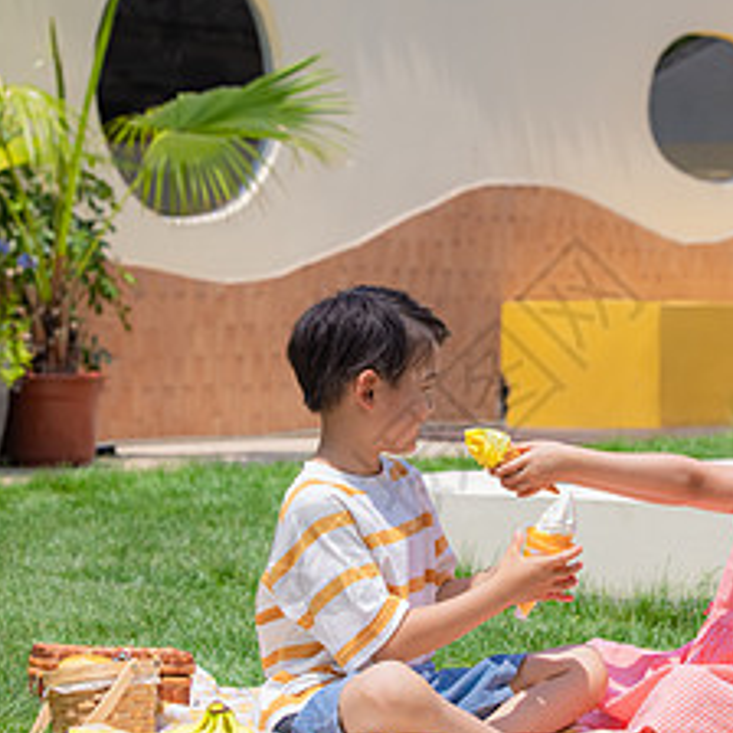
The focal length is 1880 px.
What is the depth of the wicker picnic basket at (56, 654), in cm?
384.2
